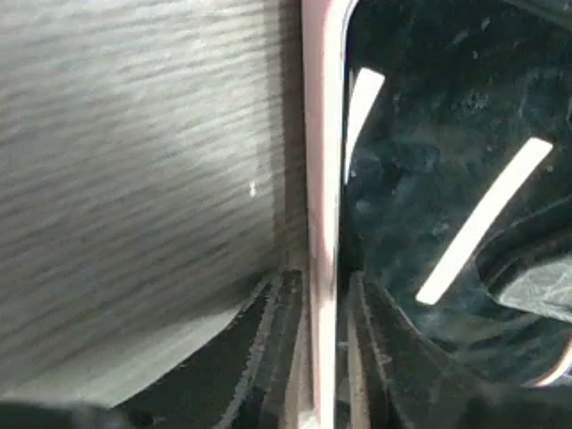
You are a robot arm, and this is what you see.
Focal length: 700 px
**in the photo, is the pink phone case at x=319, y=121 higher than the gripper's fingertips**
Yes.

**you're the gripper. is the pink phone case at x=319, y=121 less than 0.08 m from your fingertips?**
Yes.

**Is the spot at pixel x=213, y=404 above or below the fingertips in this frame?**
Below.

